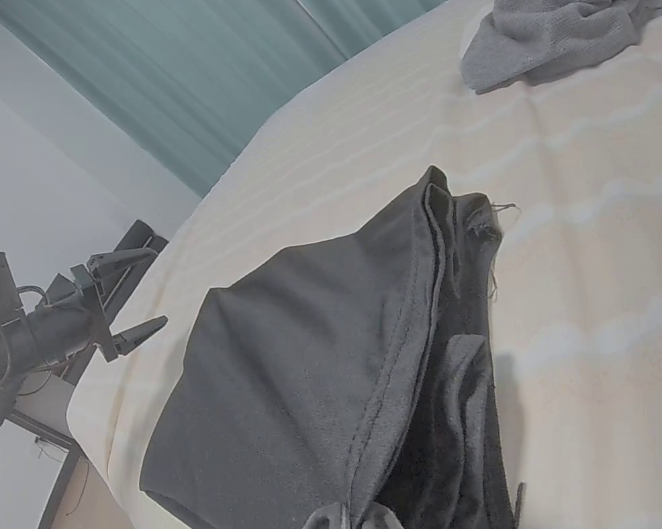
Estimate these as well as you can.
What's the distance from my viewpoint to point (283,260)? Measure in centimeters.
30.3cm.
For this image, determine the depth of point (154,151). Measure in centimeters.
242.3cm.
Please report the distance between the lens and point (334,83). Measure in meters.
1.022m.
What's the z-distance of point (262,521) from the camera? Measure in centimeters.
14.4cm.
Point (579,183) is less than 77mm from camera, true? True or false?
False.
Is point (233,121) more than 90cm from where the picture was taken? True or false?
True.
